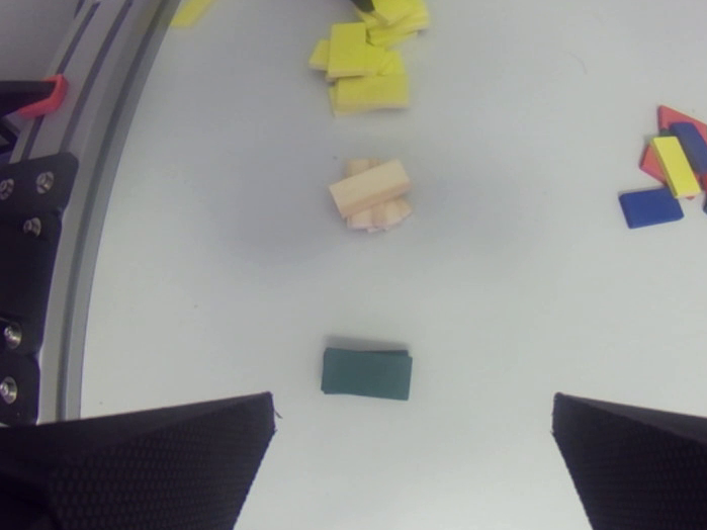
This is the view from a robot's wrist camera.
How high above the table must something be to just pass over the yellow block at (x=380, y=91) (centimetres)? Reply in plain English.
Measured up from the table, the highest point of the yellow block at (x=380, y=91) is at 1.8 centimetres.

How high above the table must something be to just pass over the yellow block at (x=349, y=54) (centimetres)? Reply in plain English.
The top of the yellow block at (x=349, y=54) is 3.0 centimetres above the table.

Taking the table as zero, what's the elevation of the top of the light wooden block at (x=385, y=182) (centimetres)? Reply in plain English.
The top of the light wooden block at (x=385, y=182) is 1.9 centimetres above the table.

